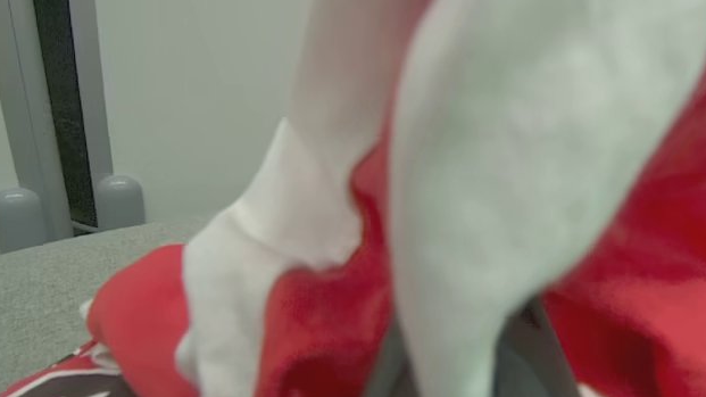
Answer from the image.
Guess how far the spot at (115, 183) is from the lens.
around 0.575 m

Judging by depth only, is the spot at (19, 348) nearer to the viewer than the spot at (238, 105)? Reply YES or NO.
YES

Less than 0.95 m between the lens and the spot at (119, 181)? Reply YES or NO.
YES

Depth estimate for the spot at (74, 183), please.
around 0.568 m

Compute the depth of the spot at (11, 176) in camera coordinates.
around 0.538 m

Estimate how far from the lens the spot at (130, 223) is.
around 0.593 m

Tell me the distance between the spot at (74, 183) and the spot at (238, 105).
around 0.161 m

